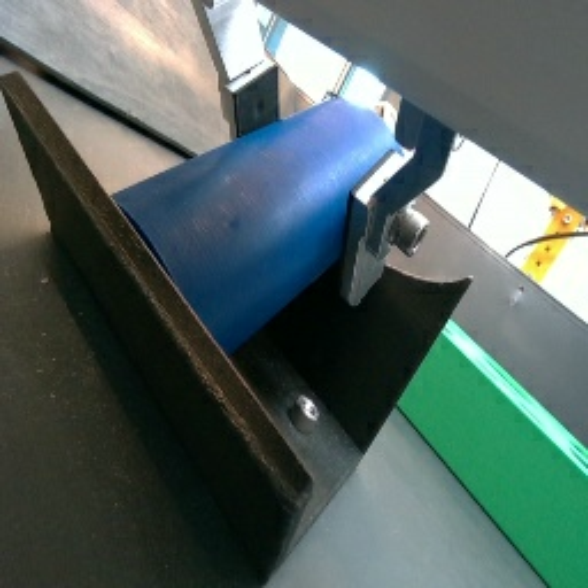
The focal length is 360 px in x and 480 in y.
Checking: how far is the blue oval peg at (242, 219) from my camera right now, in cm? 10.1 centimetres
Point (53, 182) is how far from the fixture at (184, 393), in cm? 5.7 centimetres
How much extra depth does point (19, 205) have over point (200, 490), in cm? 3.7 centimetres
Estimate the true distance between the blue oval peg at (242, 219) and point (86, 313). [cm] 5.6 centimetres
So how far away from us is the fixture at (184, 393) in this picture, in cm? 7.9 centimetres
